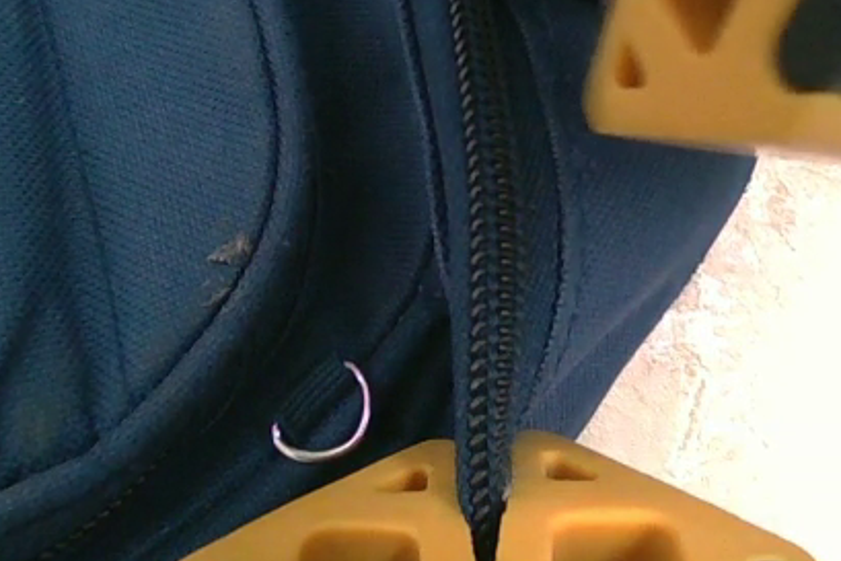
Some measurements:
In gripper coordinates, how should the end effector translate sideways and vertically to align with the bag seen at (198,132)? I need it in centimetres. left: 3.6 cm; up: 3.3 cm
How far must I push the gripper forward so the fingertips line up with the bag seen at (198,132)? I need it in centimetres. approx. 2.5 cm
